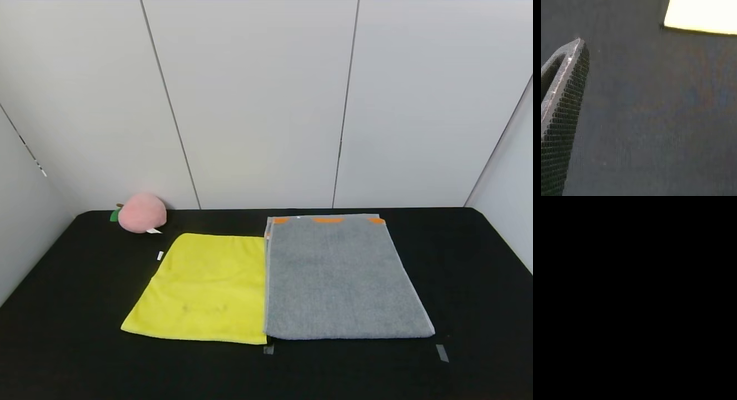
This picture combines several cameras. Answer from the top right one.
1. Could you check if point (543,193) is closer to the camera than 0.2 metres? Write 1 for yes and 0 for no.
1
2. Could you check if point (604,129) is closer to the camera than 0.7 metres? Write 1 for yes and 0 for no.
1
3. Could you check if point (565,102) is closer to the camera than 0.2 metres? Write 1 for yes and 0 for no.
1
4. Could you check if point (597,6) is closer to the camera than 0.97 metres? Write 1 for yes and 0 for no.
1
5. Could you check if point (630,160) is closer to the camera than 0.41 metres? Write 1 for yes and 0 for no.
1
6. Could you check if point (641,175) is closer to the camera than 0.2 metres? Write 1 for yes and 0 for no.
0
